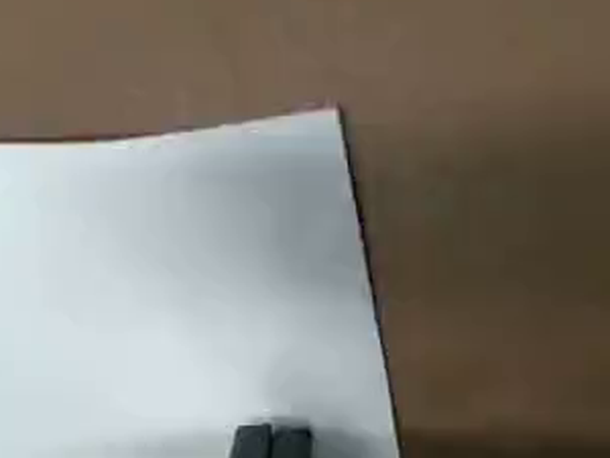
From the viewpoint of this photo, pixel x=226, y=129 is 156 mm away.
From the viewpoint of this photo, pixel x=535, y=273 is 127 mm away.
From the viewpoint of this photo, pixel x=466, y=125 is 129 mm away.
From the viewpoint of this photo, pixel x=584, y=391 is 126 mm away.
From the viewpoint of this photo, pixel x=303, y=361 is 154 mm away.
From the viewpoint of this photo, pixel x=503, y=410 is 134 mm away.
